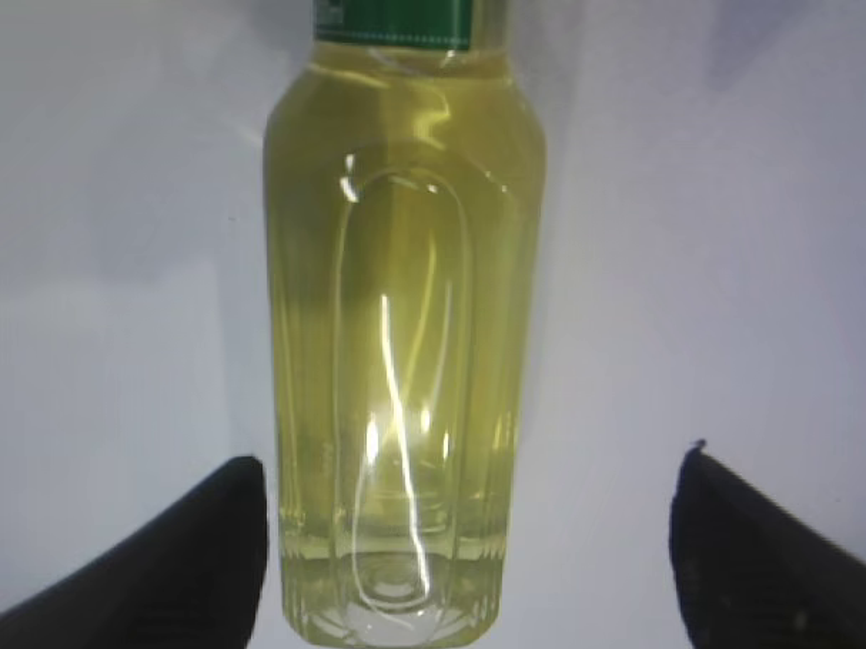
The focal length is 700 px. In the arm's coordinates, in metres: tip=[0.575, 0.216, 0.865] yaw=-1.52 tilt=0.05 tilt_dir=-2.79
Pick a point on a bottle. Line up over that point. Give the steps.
Bottle: at (404, 164)
Where the gripper would land: (465, 384)
Offset right in the image ≈ -0.013 m
Offset up in the image ≈ 0.050 m
Image right, in the arm's axes = (cos(yaw), sin(yaw)) = (cos(-1.52), sin(-1.52)) = (0.051, -0.999)
Image up, in the arm's axes = (-sin(yaw), cos(yaw)) = (0.999, 0.051)
Move = offset right · image right + offset up · image up = -0.013 · (0.051, -0.999) + 0.050 · (0.999, 0.051) = (0.049, 0.016) m
New position = tip + move = (0.575, 0.216) + (0.049, 0.016) = (0.624, 0.232) m
Distance to move = √(0.049² + 0.016²) = 0.052 m
Lined up before the move (within 0.02 m)? 0.052 ≥ 0.02, so no
